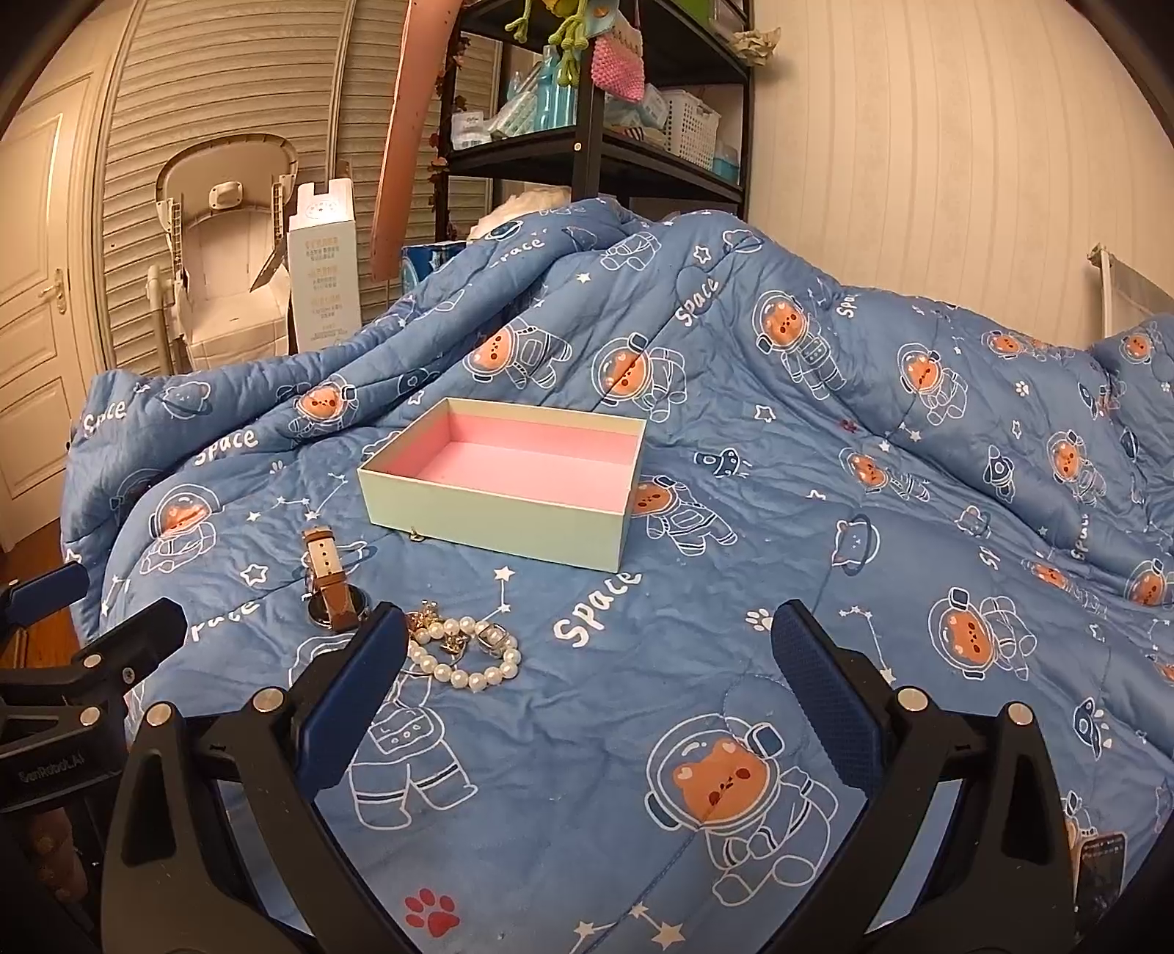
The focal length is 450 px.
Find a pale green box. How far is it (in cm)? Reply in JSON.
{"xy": [548, 531], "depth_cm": 29.2}
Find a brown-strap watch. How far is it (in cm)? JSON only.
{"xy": [328, 577], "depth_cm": 21.6}
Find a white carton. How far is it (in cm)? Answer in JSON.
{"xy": [323, 260], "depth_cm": 56.2}
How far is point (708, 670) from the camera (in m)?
0.23
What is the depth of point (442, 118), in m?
0.82
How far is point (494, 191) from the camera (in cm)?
173.9
